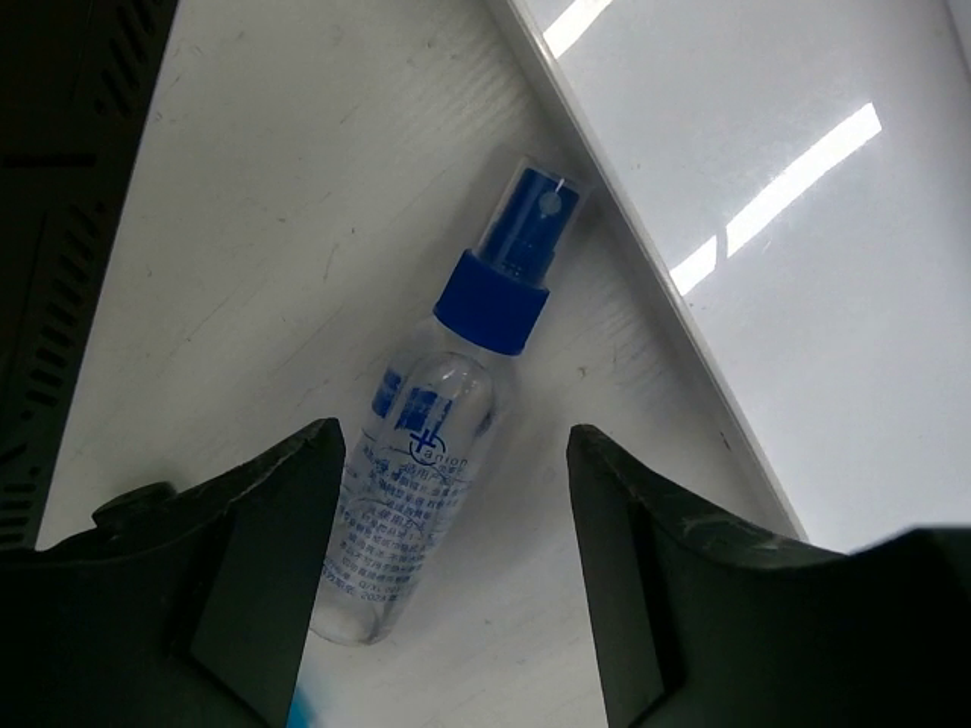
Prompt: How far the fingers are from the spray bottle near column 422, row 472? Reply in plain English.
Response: Straight-line range from the fingertips to the spray bottle near column 422, row 472: 1.5 cm.

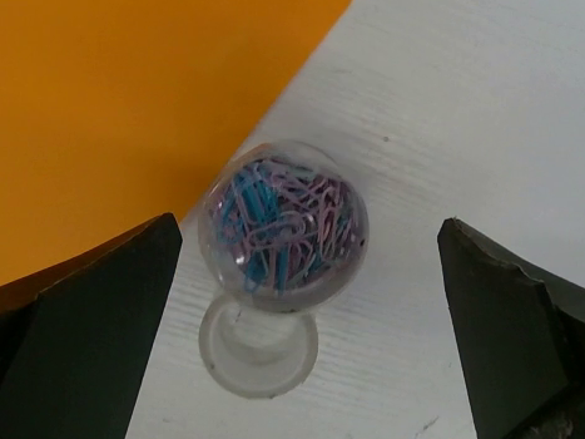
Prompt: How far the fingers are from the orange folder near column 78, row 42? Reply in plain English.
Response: Straight-line range from the fingertips to the orange folder near column 78, row 42: 12.8 cm.

